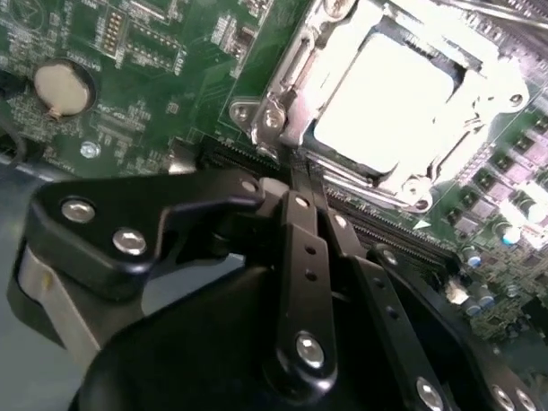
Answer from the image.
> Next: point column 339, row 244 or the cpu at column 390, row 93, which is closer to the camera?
point column 339, row 244
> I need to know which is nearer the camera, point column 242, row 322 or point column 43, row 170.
point column 242, row 322
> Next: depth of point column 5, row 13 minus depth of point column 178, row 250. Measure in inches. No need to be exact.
approx. 1 inch
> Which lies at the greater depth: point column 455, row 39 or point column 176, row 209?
point column 455, row 39
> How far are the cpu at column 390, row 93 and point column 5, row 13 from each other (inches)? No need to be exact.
approx. 6 inches
